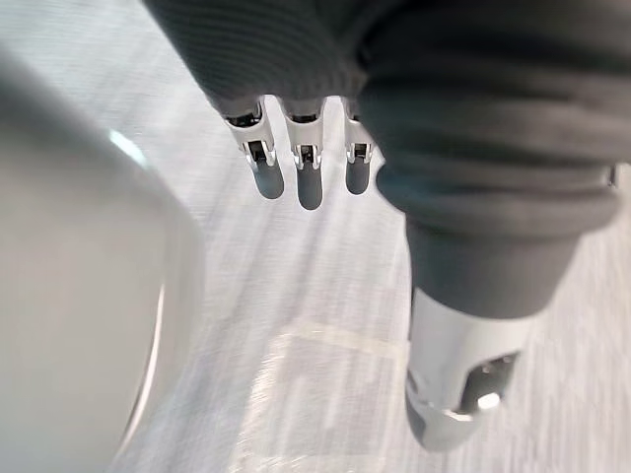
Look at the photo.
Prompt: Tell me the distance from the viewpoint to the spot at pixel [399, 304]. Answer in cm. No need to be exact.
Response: approx. 83 centimeters

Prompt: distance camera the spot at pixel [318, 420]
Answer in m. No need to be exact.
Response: approx. 0.64 meters

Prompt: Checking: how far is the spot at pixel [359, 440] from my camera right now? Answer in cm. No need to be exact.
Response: approx. 70 centimeters

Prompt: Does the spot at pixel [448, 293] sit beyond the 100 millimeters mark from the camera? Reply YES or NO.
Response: NO

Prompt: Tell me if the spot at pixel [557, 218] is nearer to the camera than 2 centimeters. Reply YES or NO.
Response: NO

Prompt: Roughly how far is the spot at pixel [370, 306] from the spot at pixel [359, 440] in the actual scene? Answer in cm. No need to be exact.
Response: approx. 31 centimeters

